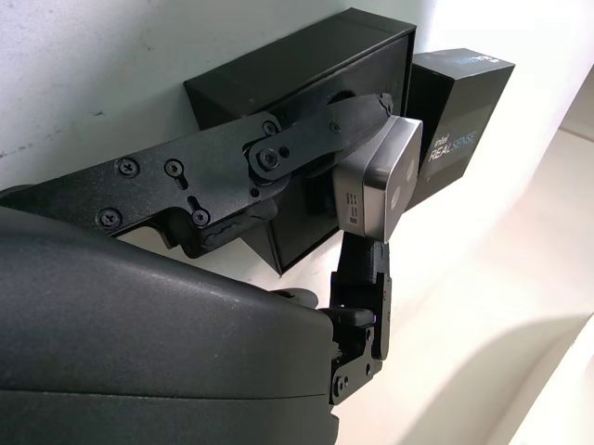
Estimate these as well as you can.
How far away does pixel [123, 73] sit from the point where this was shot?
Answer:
11.5 cm
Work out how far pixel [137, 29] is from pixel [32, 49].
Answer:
2.9 cm
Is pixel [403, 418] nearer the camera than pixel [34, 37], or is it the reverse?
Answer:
pixel [34, 37]
